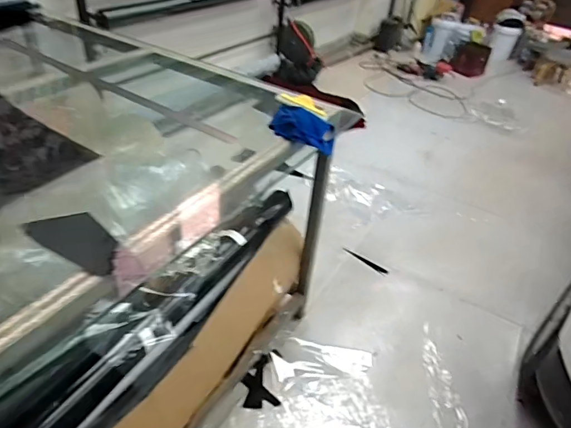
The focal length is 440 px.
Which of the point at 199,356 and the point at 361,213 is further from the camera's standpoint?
the point at 361,213

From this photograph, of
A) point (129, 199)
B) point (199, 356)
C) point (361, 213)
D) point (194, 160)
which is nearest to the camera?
point (199, 356)

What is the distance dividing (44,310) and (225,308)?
729 millimetres

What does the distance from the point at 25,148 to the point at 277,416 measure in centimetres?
160.8

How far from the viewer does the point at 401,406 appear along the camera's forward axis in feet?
4.843

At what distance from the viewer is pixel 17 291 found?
116.9cm

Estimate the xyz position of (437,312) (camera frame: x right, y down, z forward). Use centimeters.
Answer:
(70.9, 45.8, 202.9)

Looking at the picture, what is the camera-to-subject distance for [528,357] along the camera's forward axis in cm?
150.4

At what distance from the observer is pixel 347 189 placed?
236.7 centimetres

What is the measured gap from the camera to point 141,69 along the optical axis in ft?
6.767

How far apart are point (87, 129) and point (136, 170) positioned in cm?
83.4

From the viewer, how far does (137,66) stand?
6.720ft

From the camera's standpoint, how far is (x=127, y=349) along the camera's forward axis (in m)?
1.058

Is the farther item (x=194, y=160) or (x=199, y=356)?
(x=194, y=160)

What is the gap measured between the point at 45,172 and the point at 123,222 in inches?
37.80

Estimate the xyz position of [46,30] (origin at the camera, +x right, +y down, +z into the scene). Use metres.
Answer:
(-1.015, -0.779, 1.849)

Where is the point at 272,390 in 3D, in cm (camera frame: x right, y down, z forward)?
(-4.5, 60.7, 149.6)

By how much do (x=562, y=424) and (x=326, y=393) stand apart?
0.692 metres

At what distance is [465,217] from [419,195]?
0.927 ft

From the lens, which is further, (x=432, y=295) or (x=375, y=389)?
(x=432, y=295)

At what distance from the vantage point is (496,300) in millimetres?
1904

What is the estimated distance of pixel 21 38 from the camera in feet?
5.888

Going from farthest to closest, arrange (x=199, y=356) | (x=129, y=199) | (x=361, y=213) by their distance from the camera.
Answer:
(x=361, y=213) → (x=129, y=199) → (x=199, y=356)
